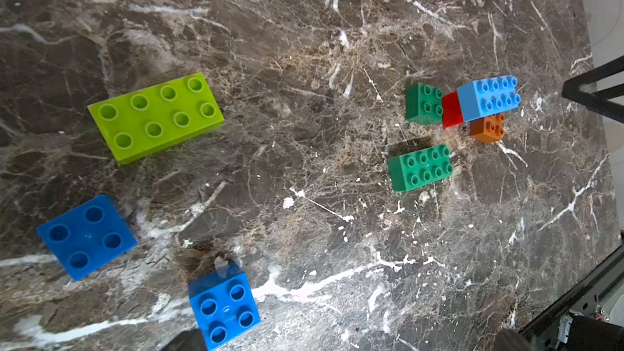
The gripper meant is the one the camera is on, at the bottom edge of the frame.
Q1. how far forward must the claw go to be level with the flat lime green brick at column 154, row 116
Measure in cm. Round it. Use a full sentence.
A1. The approach-axis offset between the TCP and the flat lime green brick at column 154, row 116 is 11 centimeters.

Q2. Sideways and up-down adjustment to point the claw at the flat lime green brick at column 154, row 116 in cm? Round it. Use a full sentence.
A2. In the plane perpendicular to the gripper's axis, the tool must move to align with the flat lime green brick at column 154, row 116 by 11 centimeters left and 4 centimeters up.

